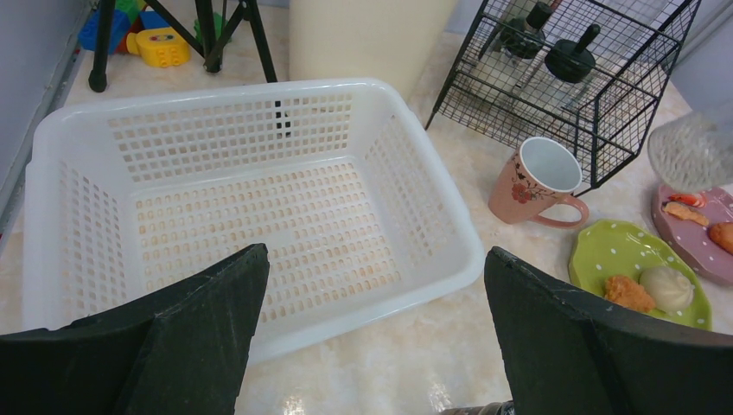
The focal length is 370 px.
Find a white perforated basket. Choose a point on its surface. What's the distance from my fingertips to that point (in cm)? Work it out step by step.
Where the fingertips would meet: at (372, 256), depth ≈ 14.9 cm
White perforated basket: at (176, 177), depth ≈ 41.3 cm
Ahead = object depth − fingertip depth = 41.3 − 14.9 = 26.4 cm
Right of the fingertips ≈ -21.8 cm
Down from the fingertips ≈ -5.3 cm
Straight-line distance = √(ahead² + right² + down²) = √(26.4² + (-21.8)² + (-5.3)²) = 34.6 cm
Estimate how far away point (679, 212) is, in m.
0.574
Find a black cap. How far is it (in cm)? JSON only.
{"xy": [538, 22], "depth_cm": 48.0}
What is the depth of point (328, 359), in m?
0.368
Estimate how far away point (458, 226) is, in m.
0.361
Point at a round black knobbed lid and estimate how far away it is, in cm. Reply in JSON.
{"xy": [569, 60], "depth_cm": 48.4}
